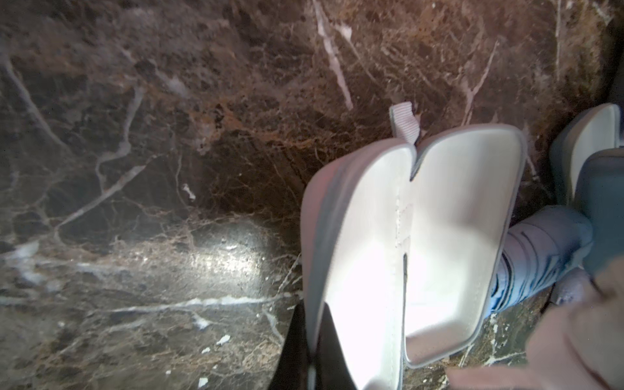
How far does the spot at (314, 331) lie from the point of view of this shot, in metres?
~0.069 metres
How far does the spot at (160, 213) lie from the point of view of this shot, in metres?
~0.115 metres
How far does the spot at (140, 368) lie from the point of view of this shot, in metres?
~0.128 metres
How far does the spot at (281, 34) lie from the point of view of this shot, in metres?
~0.119 metres
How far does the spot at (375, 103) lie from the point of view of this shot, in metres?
~0.149 metres
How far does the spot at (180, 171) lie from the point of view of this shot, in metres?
~0.114 metres
